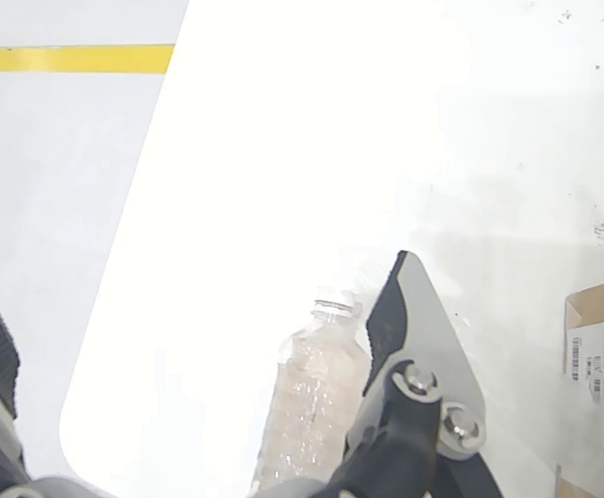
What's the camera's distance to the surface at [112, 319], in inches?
15.3

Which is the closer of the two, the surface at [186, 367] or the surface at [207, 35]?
surface at [186, 367]

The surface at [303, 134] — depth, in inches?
16.4

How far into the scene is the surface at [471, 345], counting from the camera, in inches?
14.3

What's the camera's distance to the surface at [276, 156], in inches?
16.3

